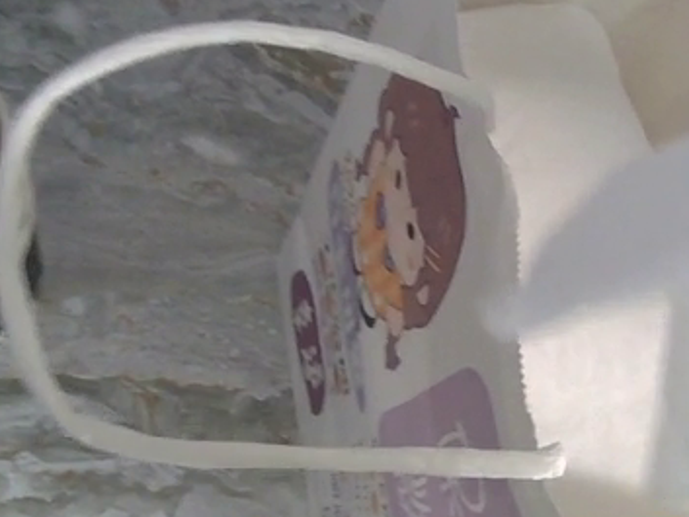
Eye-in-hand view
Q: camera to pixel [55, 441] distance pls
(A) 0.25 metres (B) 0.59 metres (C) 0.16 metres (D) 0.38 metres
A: D
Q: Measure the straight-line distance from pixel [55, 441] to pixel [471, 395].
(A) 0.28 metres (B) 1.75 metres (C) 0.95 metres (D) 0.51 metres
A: A
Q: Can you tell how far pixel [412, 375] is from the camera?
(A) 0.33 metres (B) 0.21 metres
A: B
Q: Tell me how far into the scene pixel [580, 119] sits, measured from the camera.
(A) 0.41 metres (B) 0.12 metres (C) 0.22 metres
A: C
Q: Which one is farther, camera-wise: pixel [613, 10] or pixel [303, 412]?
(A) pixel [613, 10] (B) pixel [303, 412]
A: B
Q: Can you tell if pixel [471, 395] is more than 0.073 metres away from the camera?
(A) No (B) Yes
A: B
